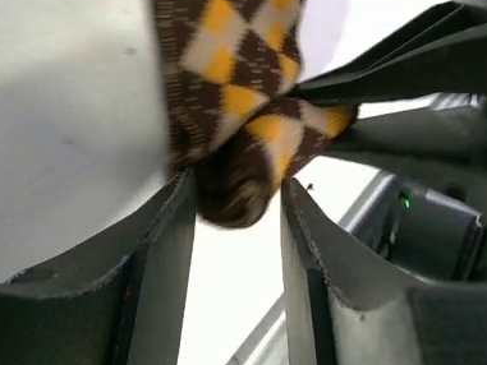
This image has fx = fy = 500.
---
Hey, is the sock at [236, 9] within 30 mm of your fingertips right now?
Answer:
No
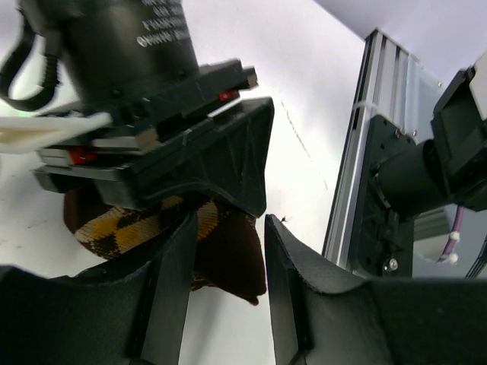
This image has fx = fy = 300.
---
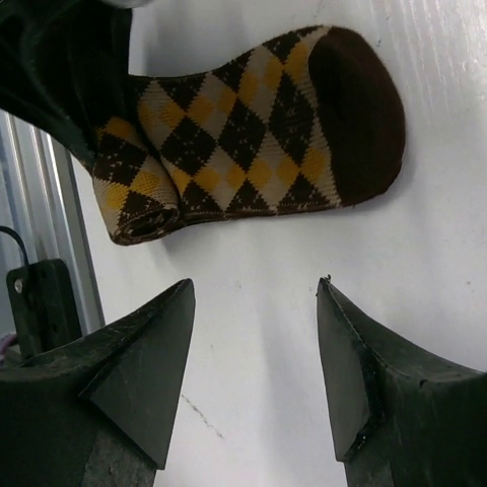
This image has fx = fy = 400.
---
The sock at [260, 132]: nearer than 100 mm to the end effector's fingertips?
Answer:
Yes
